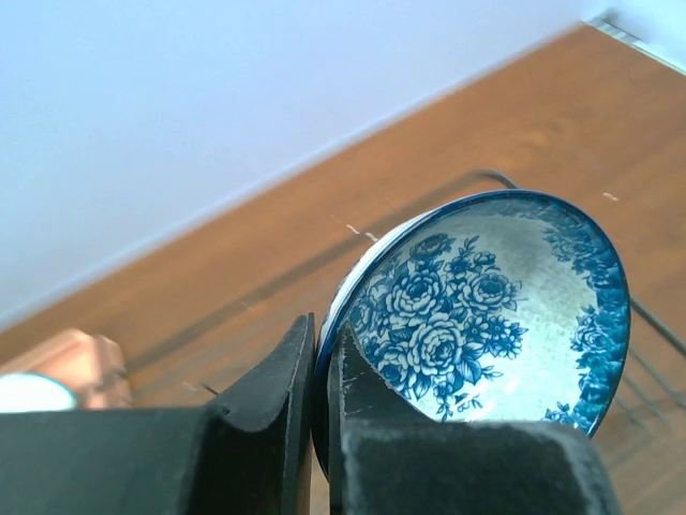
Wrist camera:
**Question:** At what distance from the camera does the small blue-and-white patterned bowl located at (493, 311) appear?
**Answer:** about 6.6 in

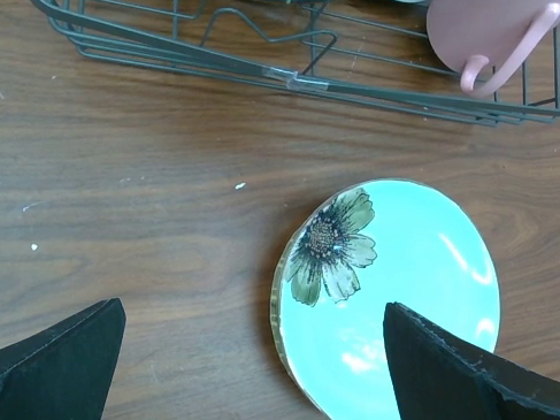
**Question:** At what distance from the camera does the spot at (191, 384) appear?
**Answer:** about 12.5 in

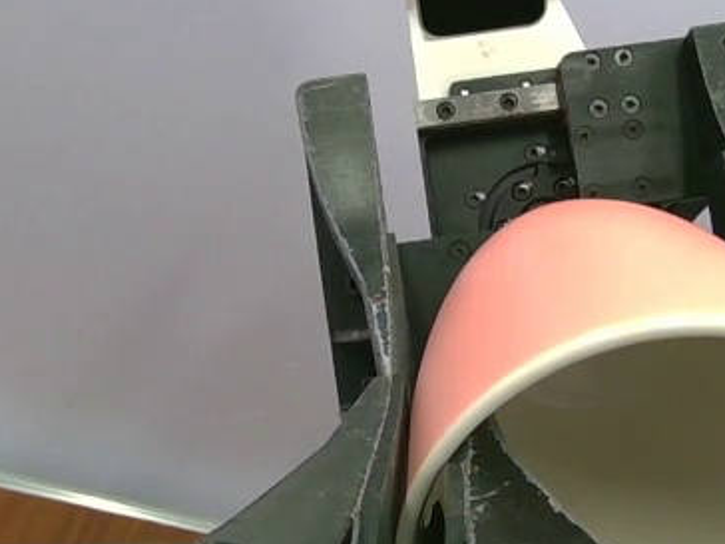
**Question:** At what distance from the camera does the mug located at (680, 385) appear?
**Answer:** about 6.6 in

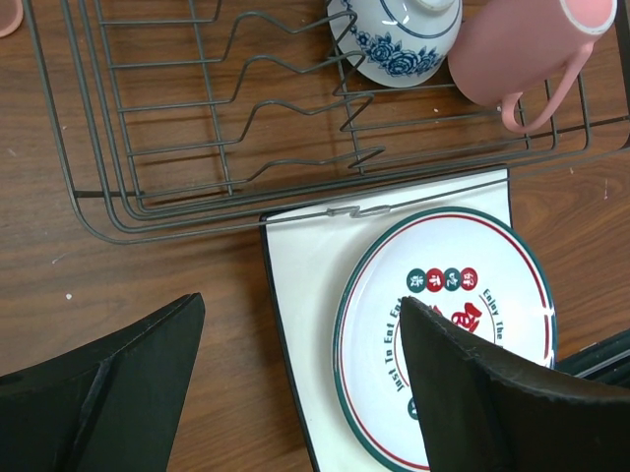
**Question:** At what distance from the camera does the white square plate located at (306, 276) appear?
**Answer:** about 10.0 in

